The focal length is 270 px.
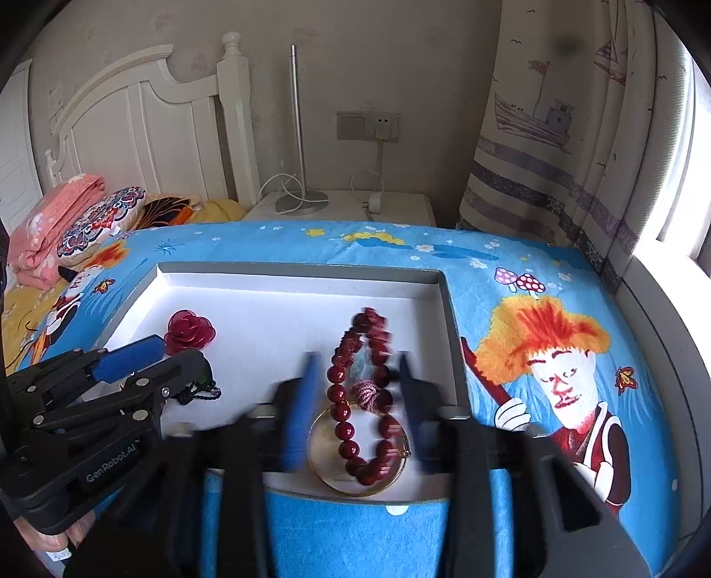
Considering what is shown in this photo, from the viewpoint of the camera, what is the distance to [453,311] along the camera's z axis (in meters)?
0.186

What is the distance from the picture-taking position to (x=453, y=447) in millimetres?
63

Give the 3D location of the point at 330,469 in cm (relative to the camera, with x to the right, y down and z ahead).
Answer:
(-1.5, 9.7, 12.8)

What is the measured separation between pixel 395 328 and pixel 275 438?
160 millimetres

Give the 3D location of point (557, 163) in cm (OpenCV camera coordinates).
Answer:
(37.3, -24.4, 36.8)

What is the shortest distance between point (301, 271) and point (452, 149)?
2.276 feet

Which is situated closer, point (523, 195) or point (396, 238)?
point (396, 238)

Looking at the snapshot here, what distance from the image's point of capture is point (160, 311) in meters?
0.226

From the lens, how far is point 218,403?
163mm

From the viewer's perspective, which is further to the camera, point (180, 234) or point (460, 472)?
point (180, 234)

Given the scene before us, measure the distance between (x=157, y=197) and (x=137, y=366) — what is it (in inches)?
38.61

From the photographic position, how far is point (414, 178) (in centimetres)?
76.7

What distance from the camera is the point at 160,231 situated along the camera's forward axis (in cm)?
34.6

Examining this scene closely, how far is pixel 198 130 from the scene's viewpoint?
0.661 metres

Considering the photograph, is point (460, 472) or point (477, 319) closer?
point (460, 472)

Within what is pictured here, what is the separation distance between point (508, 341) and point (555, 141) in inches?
16.67

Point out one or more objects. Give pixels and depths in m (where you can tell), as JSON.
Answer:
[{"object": "striped curtain", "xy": [556, 147], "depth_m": 0.352}, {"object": "white headboard", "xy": [147, 134], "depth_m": 0.648}, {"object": "gold bangle", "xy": [356, 480]}, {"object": "white nightstand", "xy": [342, 209], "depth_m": 0.702}, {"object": "dark red bead bracelet", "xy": [356, 400]}]

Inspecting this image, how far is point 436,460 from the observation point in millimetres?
64
